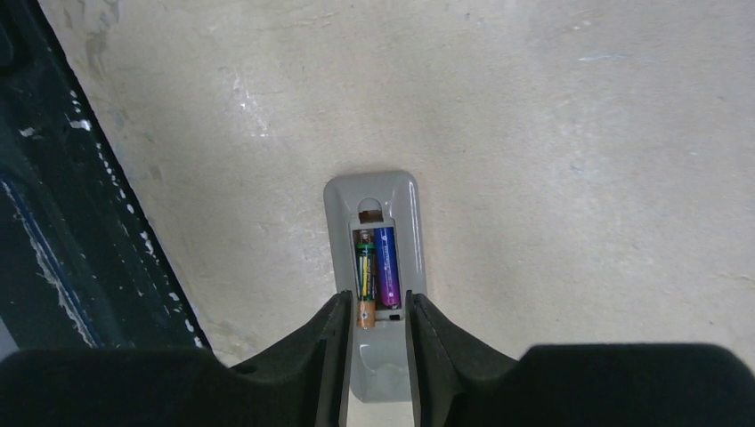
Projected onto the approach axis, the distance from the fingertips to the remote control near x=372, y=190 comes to 61 mm.
